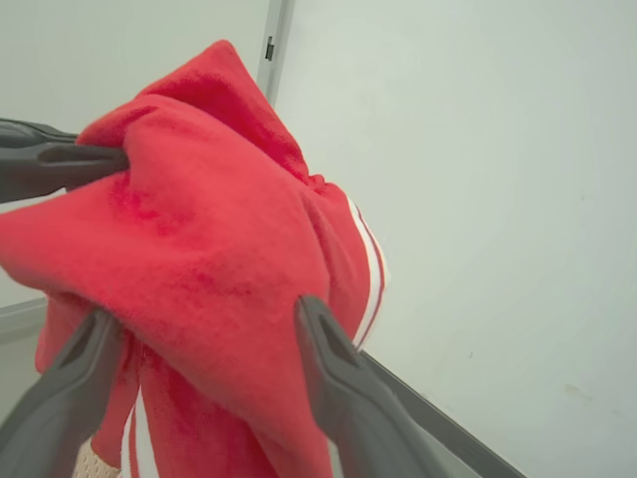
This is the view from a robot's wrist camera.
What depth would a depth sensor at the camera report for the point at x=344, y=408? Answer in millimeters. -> 78 mm
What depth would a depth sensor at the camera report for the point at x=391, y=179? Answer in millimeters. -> 718 mm
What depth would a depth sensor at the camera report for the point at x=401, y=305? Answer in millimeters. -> 733 mm
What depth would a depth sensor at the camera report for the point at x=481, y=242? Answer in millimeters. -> 637 mm
